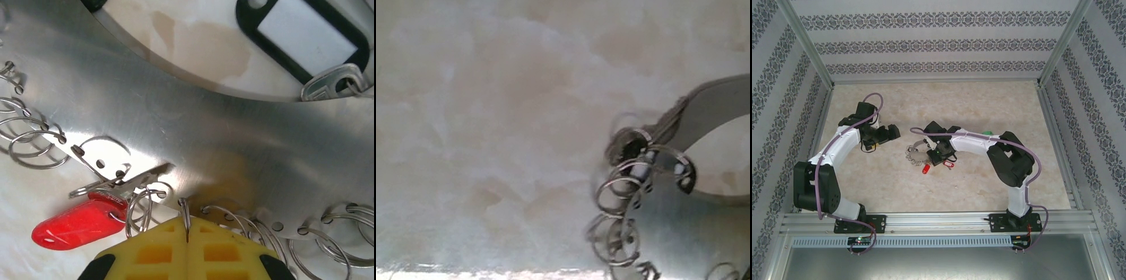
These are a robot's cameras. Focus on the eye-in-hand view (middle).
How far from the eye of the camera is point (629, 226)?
0.22 metres

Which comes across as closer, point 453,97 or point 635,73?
point 453,97

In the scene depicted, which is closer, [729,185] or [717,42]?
[717,42]

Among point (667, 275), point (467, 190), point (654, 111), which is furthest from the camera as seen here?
point (667, 275)

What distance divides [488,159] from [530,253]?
50mm

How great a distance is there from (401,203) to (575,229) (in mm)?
81

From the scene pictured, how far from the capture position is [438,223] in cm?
18.5

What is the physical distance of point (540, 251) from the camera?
8.16 inches

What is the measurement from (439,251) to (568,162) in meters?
0.07

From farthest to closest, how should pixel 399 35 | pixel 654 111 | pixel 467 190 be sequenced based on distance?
pixel 654 111, pixel 467 190, pixel 399 35

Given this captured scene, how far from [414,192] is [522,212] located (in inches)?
1.90

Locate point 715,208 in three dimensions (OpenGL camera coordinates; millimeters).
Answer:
(82, -37, -245)

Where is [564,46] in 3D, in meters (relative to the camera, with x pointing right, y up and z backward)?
(0.000, 0.040, -0.188)

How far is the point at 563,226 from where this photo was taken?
20.9 centimetres

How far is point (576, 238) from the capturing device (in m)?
0.21

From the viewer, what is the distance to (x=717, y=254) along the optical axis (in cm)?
25.4

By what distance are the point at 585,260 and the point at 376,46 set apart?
0.445ft

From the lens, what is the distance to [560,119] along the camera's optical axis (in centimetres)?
19.6

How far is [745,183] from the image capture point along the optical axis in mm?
250

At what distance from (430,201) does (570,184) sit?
6.3 cm

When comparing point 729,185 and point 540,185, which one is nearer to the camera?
point 540,185

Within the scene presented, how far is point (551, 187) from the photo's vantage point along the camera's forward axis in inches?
7.95

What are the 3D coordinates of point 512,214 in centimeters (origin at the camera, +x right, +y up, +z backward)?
(-2.3, -3.3, -19.7)
